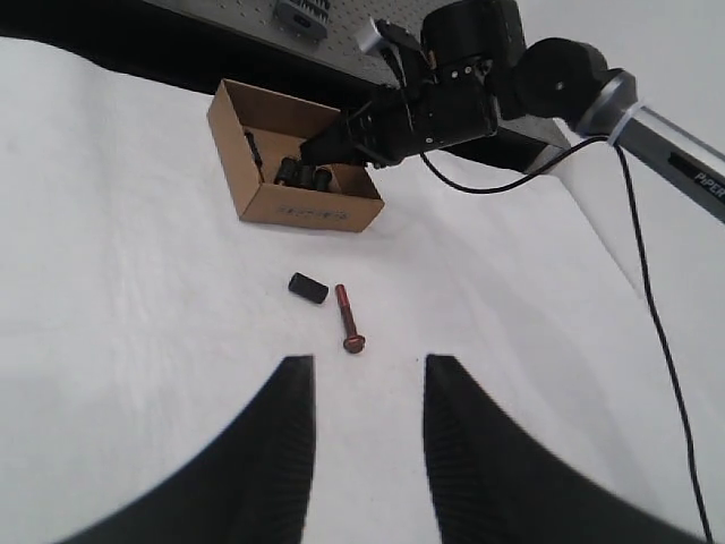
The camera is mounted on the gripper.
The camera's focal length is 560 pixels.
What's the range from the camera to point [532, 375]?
approximately 608mm
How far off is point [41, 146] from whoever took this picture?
approximately 444mm
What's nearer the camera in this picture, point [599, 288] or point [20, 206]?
point [20, 206]
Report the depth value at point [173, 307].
approximately 422mm
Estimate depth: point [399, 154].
approximately 500mm
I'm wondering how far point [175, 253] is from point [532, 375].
approximately 393mm
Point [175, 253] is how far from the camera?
approximately 454mm
